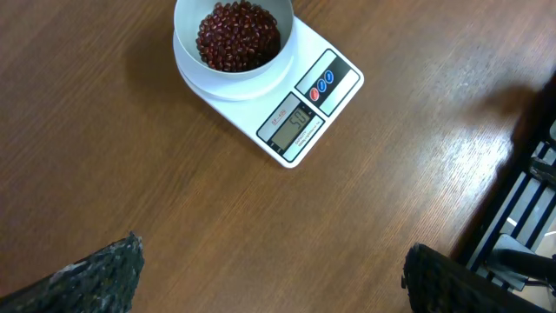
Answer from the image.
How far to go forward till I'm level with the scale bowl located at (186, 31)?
0.252 m
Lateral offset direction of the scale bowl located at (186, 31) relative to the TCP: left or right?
Left
